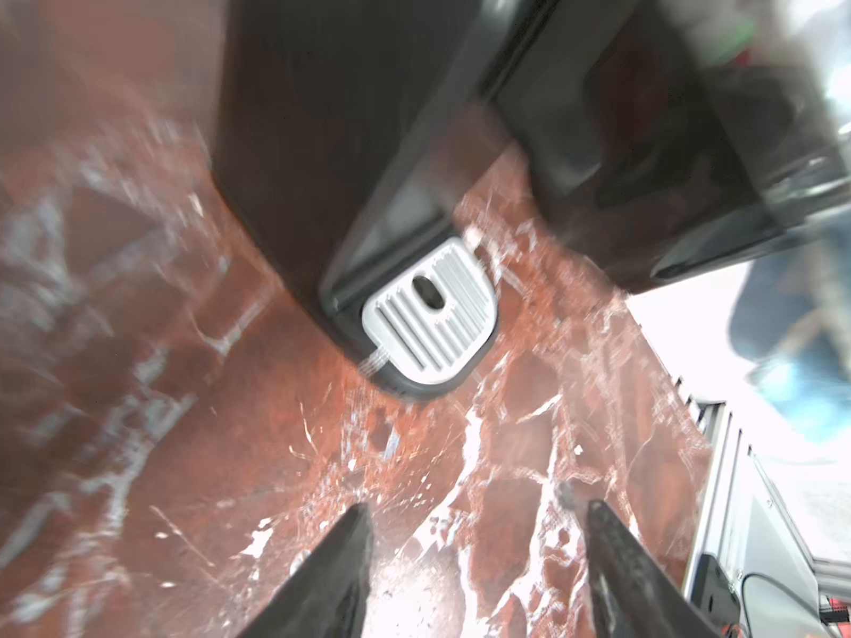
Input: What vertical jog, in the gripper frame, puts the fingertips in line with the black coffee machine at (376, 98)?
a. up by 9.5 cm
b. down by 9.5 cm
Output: a
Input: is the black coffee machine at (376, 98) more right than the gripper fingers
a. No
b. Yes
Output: a
